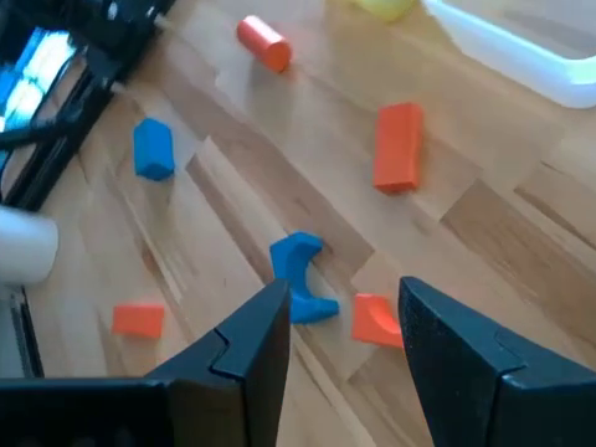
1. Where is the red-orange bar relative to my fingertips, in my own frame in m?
0.052 meters to the right, 0.007 meters up and 0.191 meters forward.
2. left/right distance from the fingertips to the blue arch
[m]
0.016 meters to the left.
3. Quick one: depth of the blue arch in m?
0.313 meters.
